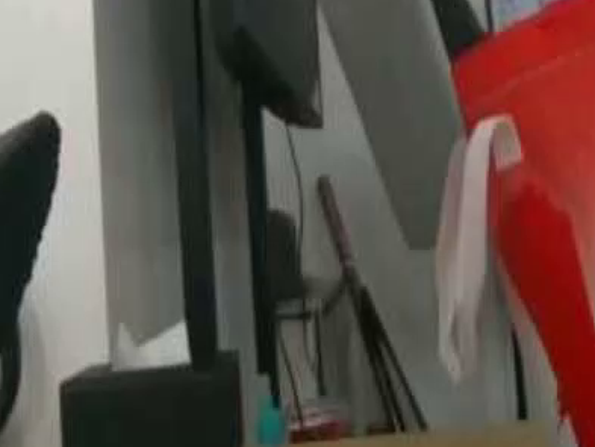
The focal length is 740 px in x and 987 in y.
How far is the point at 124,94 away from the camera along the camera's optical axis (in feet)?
3.607

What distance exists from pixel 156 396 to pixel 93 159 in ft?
0.954

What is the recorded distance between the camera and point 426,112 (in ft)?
6.304

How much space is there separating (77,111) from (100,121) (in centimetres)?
3.3

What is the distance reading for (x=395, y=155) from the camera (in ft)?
6.952

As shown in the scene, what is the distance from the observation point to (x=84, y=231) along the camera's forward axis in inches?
39.34

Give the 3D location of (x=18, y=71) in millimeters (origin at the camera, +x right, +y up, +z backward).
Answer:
(-388, 160, -1013)

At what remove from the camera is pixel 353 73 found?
2.104m

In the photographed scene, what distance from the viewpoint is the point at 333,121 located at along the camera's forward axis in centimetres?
299.4

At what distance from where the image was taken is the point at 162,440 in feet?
2.763

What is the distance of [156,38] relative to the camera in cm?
123.4

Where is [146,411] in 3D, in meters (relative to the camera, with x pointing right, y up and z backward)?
(-0.169, -0.160, -0.843)

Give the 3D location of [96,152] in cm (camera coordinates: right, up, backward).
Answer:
(-27.3, 7.4, -100.0)

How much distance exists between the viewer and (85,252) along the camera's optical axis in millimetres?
998
